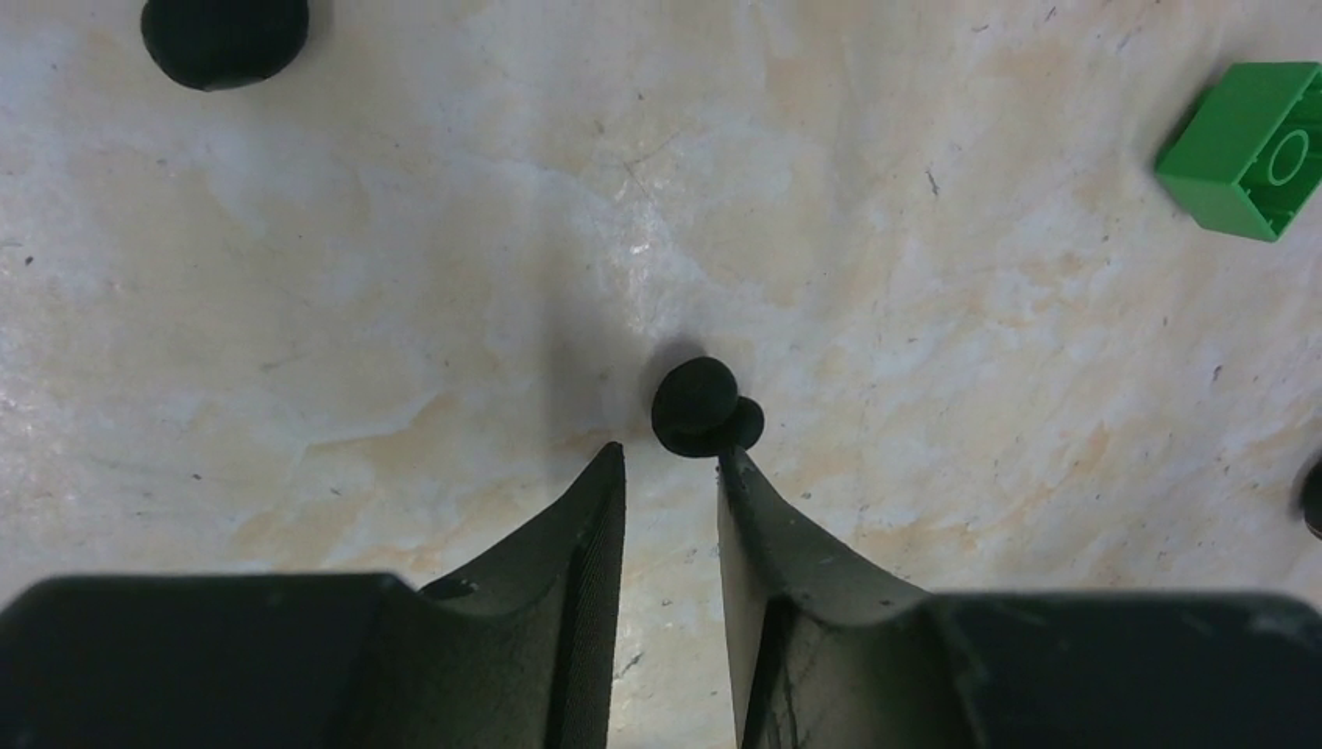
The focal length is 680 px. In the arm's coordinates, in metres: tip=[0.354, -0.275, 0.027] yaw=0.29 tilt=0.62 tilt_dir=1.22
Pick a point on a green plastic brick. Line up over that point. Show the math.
Green plastic brick: pixel (1241, 164)
Spot straight below the gripper: (668, 457)
Gap right in the image ≈ 0.140 m
Gap up in the image ≈ 0.060 m
Image right, in the arm's axes = (cos(yaw), sin(yaw)) = (cos(0.29), sin(0.29)) = (0.958, 0.286)
Image up, in the arm's axes = (-sin(yaw), cos(yaw)) = (-0.286, 0.958)
Move = gap right × image right + gap up × image up = 0.140 × (0.958, 0.286) + 0.060 × (-0.286, 0.958) = (0.117, 0.098) m
Target = tip + move = (0.354, -0.275) + (0.117, 0.098) = (0.471, -0.177) m
Distance to move = √(0.117² + 0.098²) = 0.153 m
Lined up to begin with (within 0.02 m)? 0.153 ≥ 0.02, so no
